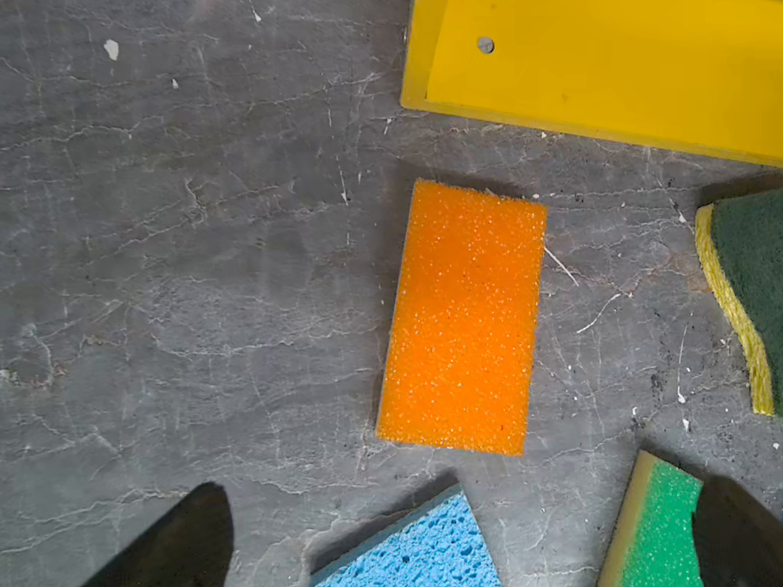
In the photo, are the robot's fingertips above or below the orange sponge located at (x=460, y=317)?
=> below
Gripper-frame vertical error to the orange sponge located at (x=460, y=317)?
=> down 2.1 inches
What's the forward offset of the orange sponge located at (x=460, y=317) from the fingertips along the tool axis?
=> 5.3 inches
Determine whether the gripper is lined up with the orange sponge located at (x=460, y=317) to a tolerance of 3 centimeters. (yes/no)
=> no
